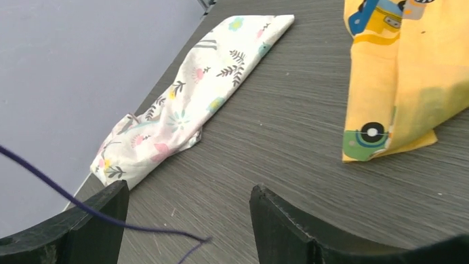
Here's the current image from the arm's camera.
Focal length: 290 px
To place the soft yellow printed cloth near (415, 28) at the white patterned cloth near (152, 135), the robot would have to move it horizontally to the left in the image.
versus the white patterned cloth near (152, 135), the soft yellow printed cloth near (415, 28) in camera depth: closer
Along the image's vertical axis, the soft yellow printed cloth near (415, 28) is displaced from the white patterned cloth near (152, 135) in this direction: up.
